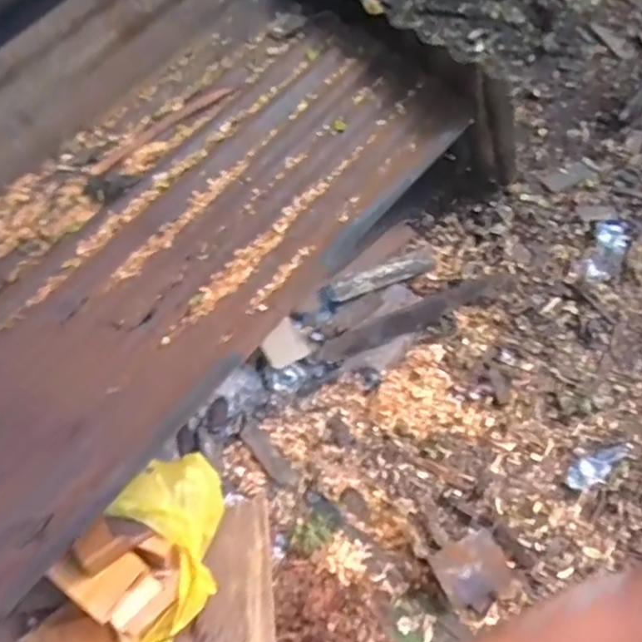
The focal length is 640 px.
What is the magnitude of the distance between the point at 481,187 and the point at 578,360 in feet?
1.719

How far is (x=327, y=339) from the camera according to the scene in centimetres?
147.0

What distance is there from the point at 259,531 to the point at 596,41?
1617mm

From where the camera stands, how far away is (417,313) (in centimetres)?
149.5

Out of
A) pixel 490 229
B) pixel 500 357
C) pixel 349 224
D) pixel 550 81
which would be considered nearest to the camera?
pixel 349 224

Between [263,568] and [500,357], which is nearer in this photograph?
[263,568]

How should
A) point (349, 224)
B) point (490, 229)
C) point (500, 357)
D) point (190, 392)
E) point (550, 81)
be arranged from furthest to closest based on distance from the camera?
point (550, 81), point (490, 229), point (500, 357), point (349, 224), point (190, 392)

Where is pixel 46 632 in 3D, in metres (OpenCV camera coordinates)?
(-0.497, 0.563, 1.171)

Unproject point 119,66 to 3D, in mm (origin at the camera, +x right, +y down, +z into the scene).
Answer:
(-405, -512, 1282)

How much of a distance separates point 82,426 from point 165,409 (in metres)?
0.133

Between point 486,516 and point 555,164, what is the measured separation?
3.096ft

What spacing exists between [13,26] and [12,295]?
0.477 meters

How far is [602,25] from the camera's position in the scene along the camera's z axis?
1841 millimetres

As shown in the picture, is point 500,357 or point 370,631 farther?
point 500,357

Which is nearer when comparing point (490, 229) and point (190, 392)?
point (190, 392)

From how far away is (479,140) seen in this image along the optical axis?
149.6cm

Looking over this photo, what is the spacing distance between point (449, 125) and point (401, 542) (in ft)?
2.779

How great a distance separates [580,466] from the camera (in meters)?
1.338

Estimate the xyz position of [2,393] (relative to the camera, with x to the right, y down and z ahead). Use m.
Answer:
(-0.515, 0.117, 1.039)

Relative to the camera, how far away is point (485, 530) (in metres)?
1.288

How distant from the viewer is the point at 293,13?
1.407 m

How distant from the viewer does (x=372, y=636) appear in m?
1.216

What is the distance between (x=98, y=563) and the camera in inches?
41.34
